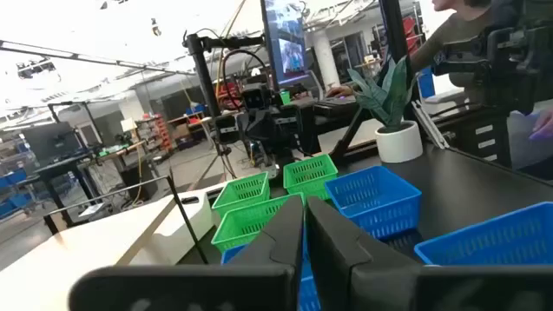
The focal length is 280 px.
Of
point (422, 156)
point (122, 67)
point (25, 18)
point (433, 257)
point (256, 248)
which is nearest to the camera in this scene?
point (256, 248)

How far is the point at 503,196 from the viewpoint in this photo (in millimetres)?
452

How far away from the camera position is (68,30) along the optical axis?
3.770m

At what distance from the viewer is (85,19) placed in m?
3.774

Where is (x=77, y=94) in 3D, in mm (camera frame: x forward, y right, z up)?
(4104, -2911, 896)

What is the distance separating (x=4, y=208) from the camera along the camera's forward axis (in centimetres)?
366.0

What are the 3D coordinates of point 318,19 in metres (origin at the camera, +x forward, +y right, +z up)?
(3.662, 0.543, 1.770)

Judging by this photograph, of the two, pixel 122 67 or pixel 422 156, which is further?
pixel 122 67

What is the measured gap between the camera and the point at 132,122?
4.354 metres

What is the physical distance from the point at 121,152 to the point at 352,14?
11.744ft

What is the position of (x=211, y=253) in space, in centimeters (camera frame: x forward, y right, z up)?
(53.5, -12.4, -18.7)

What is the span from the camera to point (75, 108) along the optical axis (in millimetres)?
4080

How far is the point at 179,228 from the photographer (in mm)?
572

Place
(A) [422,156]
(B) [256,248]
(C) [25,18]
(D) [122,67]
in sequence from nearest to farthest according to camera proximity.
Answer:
1. (B) [256,248]
2. (A) [422,156]
3. (C) [25,18]
4. (D) [122,67]

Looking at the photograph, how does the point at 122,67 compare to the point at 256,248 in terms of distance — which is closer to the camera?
the point at 256,248

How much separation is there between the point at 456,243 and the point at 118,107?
4830 millimetres

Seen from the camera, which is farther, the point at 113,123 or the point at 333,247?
the point at 113,123

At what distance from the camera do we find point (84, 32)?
385.5cm

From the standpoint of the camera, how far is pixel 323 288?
77 millimetres

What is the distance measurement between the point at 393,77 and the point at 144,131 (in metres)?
4.166

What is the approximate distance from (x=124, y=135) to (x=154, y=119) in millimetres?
557

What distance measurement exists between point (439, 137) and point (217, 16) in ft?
13.877

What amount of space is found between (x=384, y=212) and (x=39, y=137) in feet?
14.712
